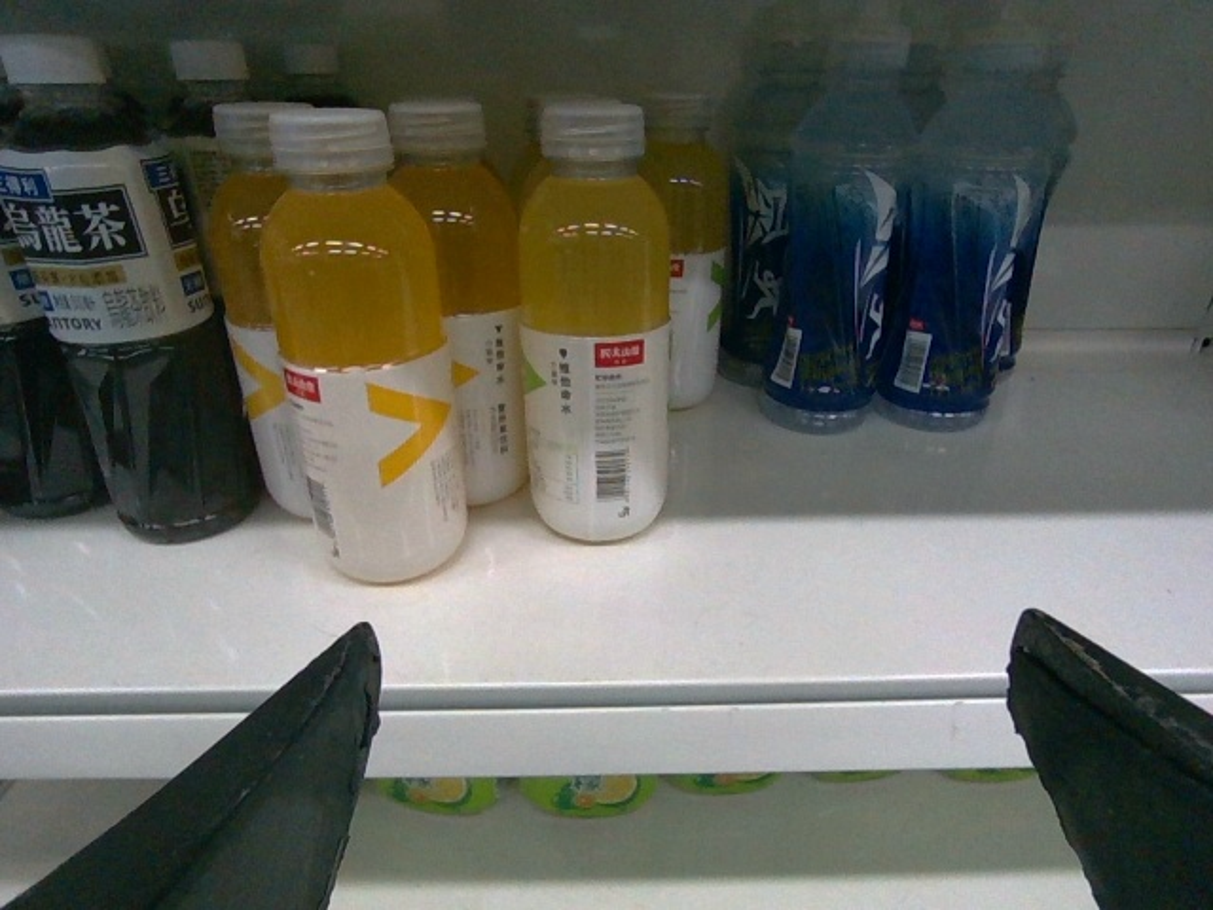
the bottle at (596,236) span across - 2.4 in
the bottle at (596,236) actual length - 7.2 in
